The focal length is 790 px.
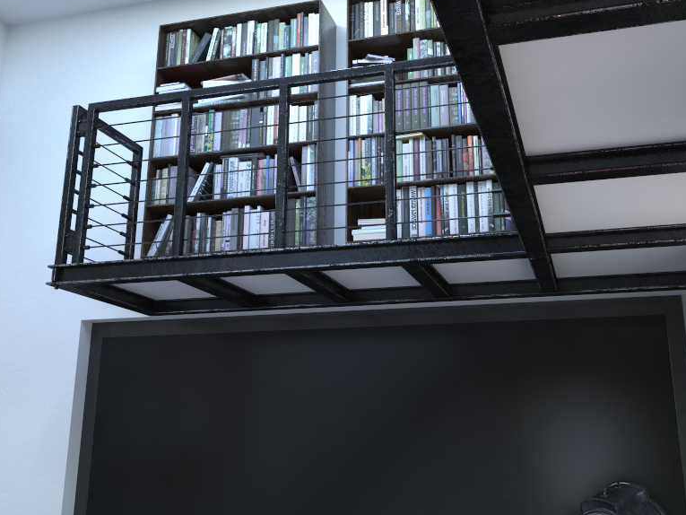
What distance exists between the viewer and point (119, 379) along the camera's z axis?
15.6 feet

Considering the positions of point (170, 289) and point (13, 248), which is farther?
point (13, 248)

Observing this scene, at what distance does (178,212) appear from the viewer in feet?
12.0

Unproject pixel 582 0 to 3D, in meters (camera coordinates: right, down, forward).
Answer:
(0.44, -0.48, 1.44)

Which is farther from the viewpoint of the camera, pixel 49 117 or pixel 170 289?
pixel 49 117

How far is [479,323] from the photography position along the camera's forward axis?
4191 mm

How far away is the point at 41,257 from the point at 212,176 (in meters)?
1.32

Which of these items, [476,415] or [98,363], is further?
[98,363]

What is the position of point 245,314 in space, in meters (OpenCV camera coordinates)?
(-0.56, 0.32, 4.56)

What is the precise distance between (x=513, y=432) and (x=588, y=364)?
0.51 meters

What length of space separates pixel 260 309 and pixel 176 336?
634mm

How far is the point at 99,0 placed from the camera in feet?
17.0

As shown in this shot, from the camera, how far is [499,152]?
205 centimetres

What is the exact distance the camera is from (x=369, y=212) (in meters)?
4.37

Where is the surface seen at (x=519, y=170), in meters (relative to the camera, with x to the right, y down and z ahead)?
(0.49, -0.24, 2.19)

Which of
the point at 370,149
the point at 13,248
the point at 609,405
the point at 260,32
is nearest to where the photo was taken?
the point at 609,405

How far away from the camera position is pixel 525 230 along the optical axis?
2790 millimetres

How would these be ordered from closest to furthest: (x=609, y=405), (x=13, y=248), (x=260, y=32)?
(x=609, y=405)
(x=260, y=32)
(x=13, y=248)

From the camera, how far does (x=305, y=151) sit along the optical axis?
4.29 metres

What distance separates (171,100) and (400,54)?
1382 mm

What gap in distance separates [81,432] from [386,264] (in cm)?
244

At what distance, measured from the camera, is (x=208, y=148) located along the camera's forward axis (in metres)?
4.47

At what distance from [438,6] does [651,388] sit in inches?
119
